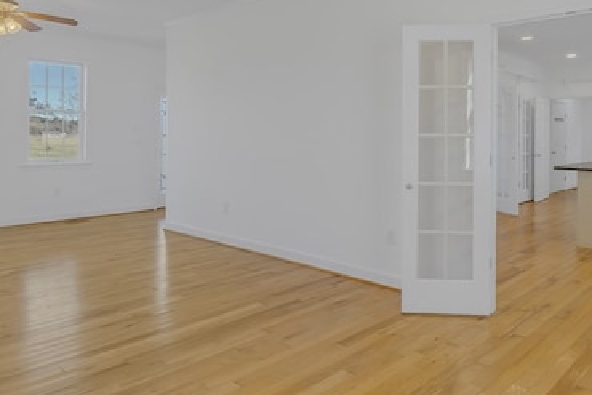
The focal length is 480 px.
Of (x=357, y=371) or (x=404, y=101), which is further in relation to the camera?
(x=404, y=101)

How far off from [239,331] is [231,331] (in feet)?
0.18

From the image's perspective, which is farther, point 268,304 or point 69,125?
point 69,125

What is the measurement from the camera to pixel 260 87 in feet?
17.3

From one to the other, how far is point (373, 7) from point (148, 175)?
588 centimetres

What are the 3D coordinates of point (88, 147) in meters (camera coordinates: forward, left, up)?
(8.05, 3.27, 0.83)

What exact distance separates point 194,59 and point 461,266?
430cm

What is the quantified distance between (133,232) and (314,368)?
4.64 m

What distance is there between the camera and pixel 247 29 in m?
5.36

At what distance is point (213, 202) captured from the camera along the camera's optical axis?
241 inches

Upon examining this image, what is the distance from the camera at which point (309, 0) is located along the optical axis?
4.59m

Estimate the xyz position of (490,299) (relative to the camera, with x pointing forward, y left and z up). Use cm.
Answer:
(347, -142, -73)

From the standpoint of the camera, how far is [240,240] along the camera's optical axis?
574cm

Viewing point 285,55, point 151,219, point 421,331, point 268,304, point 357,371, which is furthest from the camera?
point 151,219

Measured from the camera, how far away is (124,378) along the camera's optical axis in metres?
2.84

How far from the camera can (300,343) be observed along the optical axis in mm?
3167

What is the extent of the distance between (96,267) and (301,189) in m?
2.14

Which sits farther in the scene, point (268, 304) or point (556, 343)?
point (268, 304)

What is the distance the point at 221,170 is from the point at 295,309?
2654 mm

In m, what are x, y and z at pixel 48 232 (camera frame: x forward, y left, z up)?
(6.95, 3.27, -0.43)

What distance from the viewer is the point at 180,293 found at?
4.20m

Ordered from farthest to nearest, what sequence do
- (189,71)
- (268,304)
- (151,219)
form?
(151,219)
(189,71)
(268,304)

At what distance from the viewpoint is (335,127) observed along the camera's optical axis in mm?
4500
